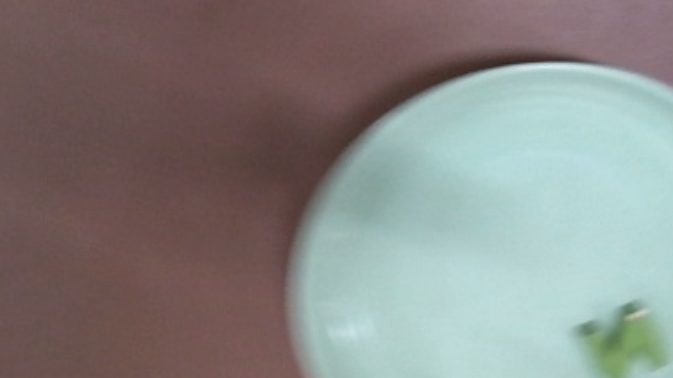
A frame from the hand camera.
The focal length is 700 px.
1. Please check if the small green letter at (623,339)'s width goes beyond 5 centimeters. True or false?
False
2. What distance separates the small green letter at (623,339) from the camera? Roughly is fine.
Depth: 12 inches.
